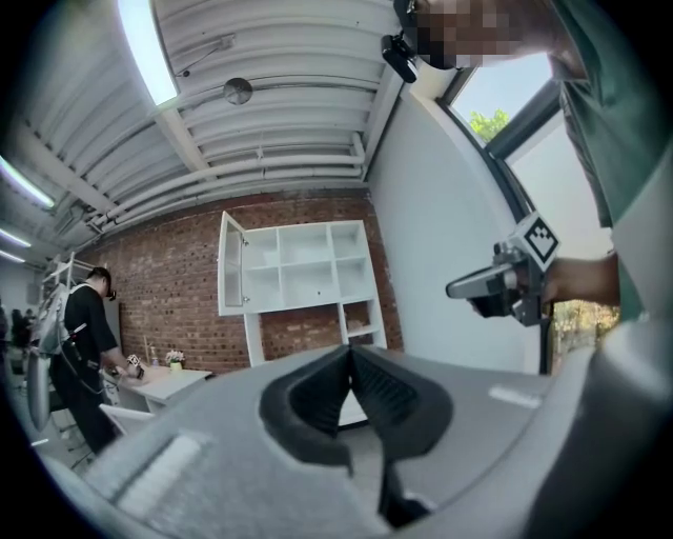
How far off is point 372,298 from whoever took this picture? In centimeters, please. 123.5
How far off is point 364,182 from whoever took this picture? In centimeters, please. 185.0
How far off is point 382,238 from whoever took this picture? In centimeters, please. 172.7
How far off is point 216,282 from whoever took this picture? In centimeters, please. 131.8
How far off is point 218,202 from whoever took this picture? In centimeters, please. 150.4
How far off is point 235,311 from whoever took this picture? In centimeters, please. 89.5
